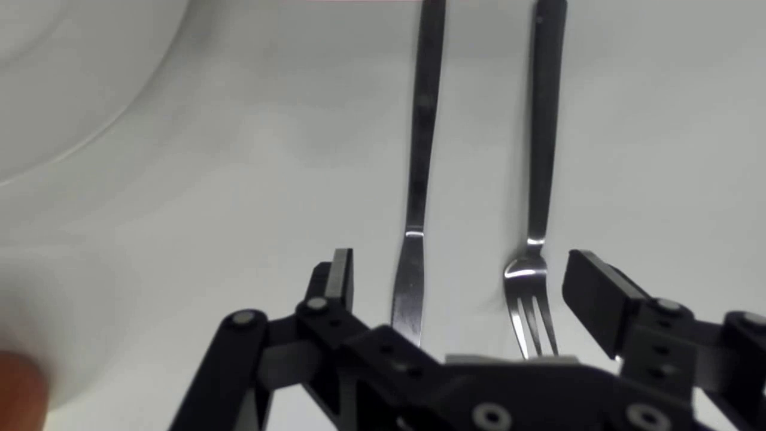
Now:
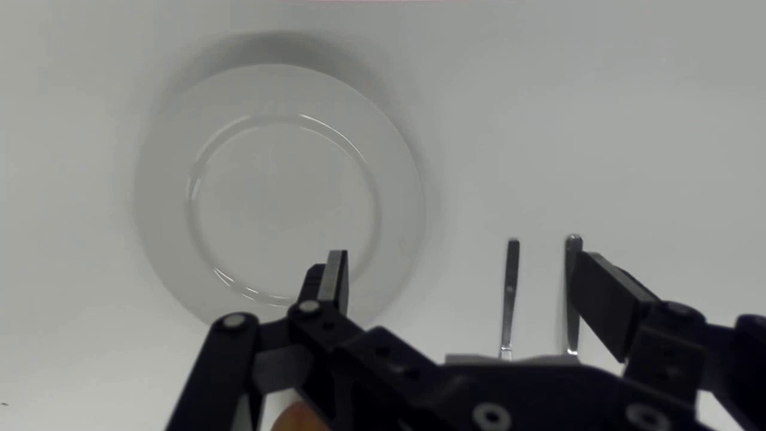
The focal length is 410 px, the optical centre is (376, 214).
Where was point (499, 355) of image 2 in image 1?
[403, 253]
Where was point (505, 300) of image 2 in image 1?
[415, 136]
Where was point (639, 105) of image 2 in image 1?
out of view
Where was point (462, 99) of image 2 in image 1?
out of view
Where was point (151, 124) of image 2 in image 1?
out of view
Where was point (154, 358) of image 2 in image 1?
out of view
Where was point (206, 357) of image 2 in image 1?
on the gripper
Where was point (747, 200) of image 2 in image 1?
out of view
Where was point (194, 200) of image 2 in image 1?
out of view
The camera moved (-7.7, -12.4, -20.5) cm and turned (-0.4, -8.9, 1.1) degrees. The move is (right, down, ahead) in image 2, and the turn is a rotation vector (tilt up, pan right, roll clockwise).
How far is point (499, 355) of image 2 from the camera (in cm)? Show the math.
Same point in image 1: (403, 253)
Lens distortion: small
Corrected for the turn = (403, 253) rotated by (0.4, 8.9, -1.1) degrees = (469, 250)
Disparity in y = 250 - 355 = -105 px
Pixels from centre = 250 - 214 = 36 px
Depth = (focal length * move down - pixels from centre * move ahead) / disparity = (410 * (-12.4) - 36 * (-20.5)) / (-105) = (-5084 - (-738)) / (-105) = -4346 / (-105) = 41.4 cm
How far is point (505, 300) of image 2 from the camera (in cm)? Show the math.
Same point in image 1: (415, 136)
Lens distortion: small
Corrected for the turn = (415, 136) rotated by (0.4, 8.9, -1.1) degrees = (479, 129)
Disparity in y = 129 - 300 = -171 px
Pixels from centre = 129 - 214 = -85 px
Depth = (focal length * move down - pixels from centre * move ahead) / disparity = (410 * (-12.4) - (-85) * (-20.5)) / (-171) = (-5084 - 1742.5) / (-171) = -6826.5 / (-171) = 39.9 cm
